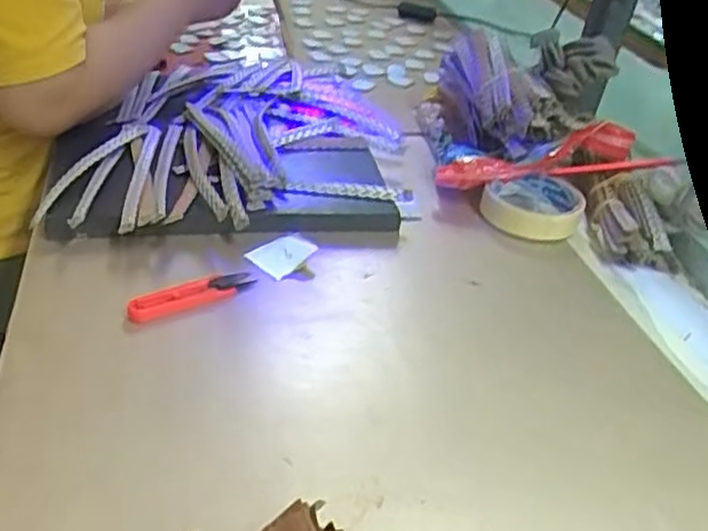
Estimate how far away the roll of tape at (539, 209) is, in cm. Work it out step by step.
Opposite edges: (480, 201), (583, 214)
Real size ≈ 9.5 cm
Size in pixels = sqrt((583 - 480)^2 + (214 - 201)^2) = 104 px
Focal length ≈ 730 px
Distance from the camera = focal length * real size / size in pixels = 730 * 9.5 / 104 = 66.7 cm
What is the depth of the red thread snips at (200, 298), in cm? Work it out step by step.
Opposite edges: (126, 314), (254, 277)
Real size ≈ 10.0 cm
Size in pixels = sqrt((254 - 126)^2 + (314 - 277)^2) = 133 px
Distance from the camera = focal length * real size / size in pixels = 730 * 10.0 / 133 = 54.9 cm
